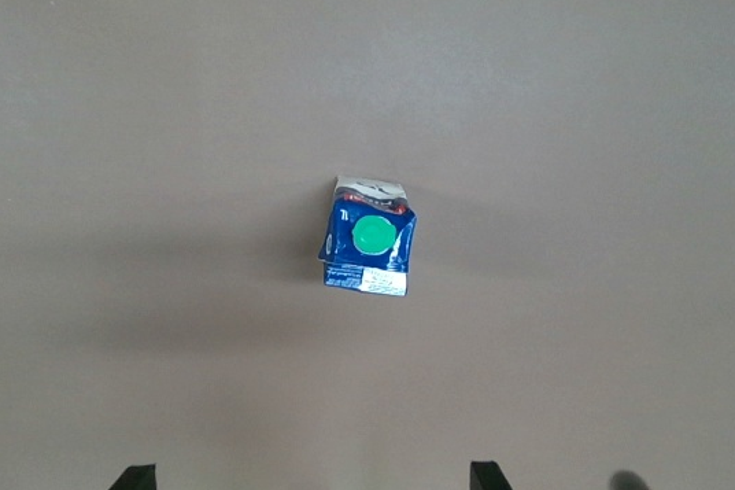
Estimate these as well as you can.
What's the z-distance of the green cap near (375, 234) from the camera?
The camera is 0.435 m from the green cap near (375, 234).
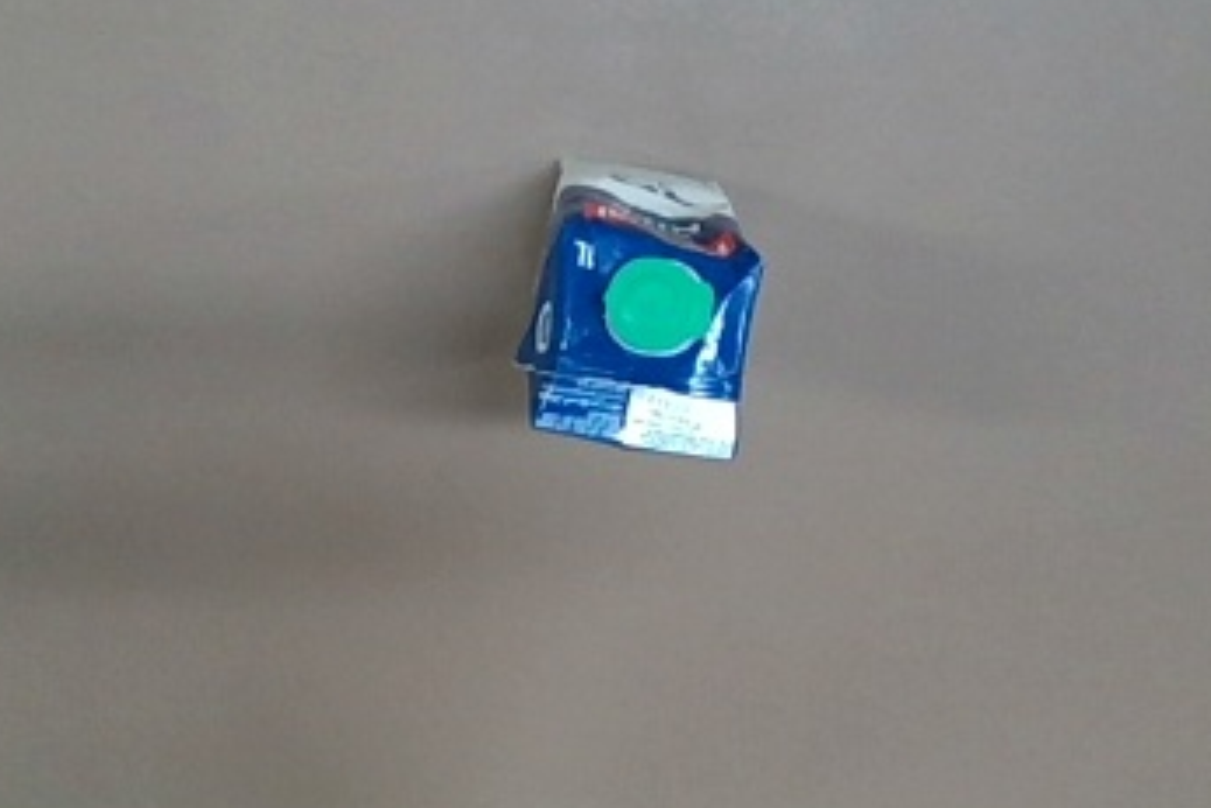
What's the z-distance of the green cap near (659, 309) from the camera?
The camera is 0.447 m from the green cap near (659, 309).
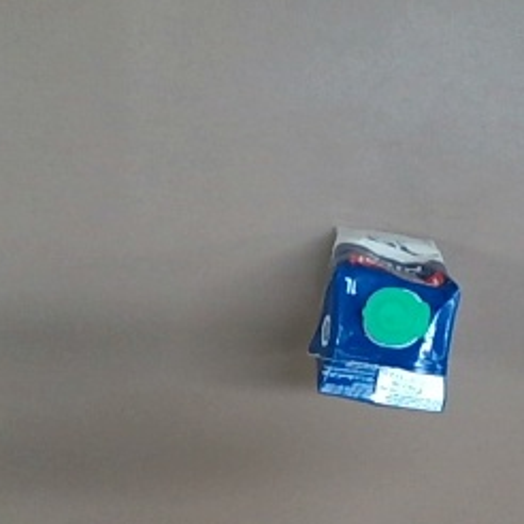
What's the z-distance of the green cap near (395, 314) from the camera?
The camera is 0.441 m from the green cap near (395, 314).
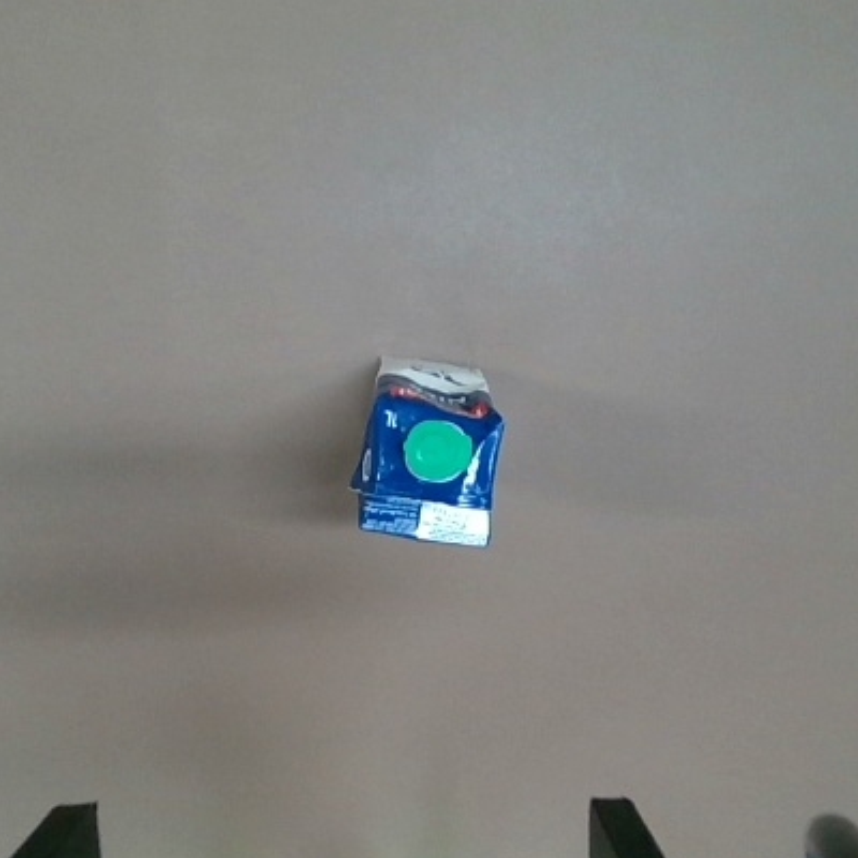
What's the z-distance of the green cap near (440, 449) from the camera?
The camera is 0.433 m from the green cap near (440, 449).
